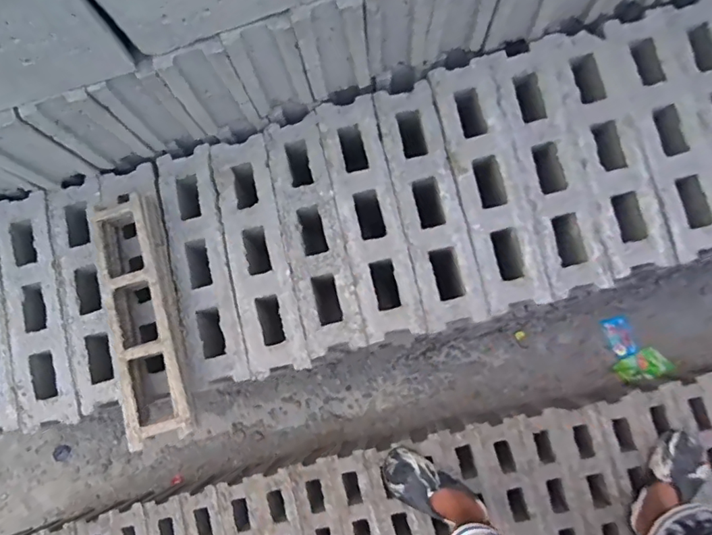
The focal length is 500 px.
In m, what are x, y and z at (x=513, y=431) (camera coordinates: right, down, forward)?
(0.404, 0.419, 1.277)

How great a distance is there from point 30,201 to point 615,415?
4.587 ft

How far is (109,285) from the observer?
2.539 feet

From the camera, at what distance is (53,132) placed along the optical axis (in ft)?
2.42

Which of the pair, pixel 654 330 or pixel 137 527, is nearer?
pixel 137 527

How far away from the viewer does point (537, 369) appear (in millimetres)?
1583

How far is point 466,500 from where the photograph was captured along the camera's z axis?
1.20 meters

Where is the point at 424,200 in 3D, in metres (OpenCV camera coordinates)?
(0.111, -0.108, 0.806)

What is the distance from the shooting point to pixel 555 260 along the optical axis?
2.561 feet

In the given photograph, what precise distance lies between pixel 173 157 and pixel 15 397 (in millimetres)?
482

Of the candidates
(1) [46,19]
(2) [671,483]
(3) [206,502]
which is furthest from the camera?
(3) [206,502]

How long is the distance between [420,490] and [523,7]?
3.452ft

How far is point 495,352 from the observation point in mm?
1587

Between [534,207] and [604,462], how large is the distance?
2.713 feet

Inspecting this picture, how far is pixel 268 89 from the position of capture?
0.81 metres

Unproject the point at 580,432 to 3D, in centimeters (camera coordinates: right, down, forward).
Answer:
(57.0, 42.0, 126.8)

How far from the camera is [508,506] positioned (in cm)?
125.2

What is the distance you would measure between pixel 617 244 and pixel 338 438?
43.07 inches

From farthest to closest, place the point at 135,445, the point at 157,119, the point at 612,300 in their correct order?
the point at 612,300 → the point at 157,119 → the point at 135,445

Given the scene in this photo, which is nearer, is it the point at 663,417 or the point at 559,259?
the point at 559,259

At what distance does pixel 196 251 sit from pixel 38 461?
1.31 m

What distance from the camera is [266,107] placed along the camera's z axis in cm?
83.6

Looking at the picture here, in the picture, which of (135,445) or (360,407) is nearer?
(135,445)
